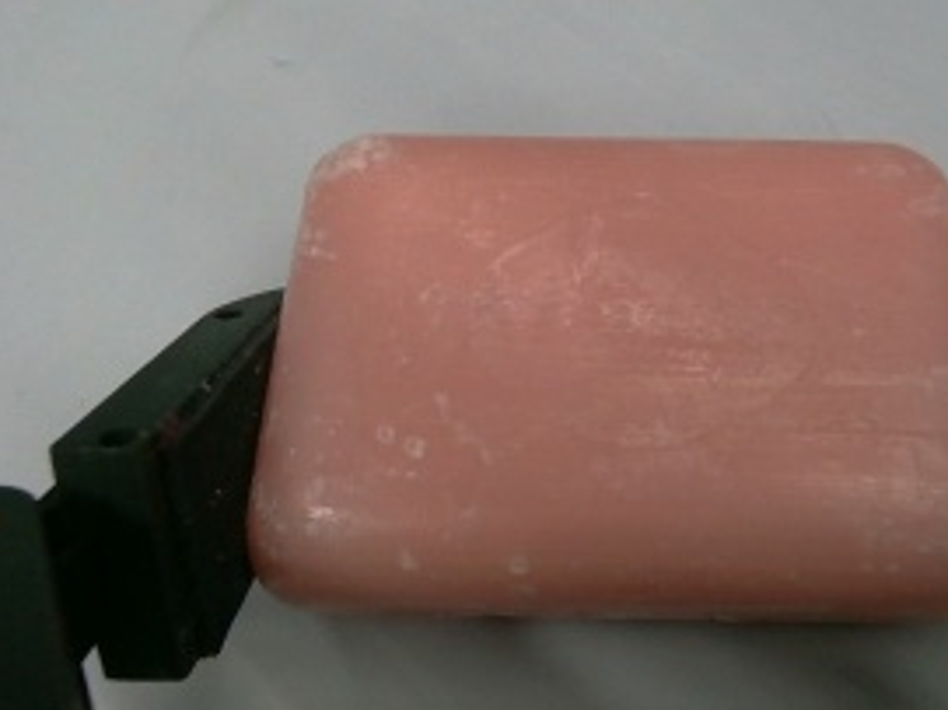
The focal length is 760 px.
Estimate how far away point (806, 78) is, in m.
0.130
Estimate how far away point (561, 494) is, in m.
0.066
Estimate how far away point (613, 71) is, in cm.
13.2
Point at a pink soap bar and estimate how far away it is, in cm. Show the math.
Pixel: (641, 393)
Edges: (642, 612), (650, 140)
Apparent size = sqrt((650 - 642)^2 + (612 - 140)^2) = 472 px
Actual size: about 4.7 cm
Distance from the camera = focal length * actual size / apparent size = 760 * 4.7 / 472 = 7.6 cm
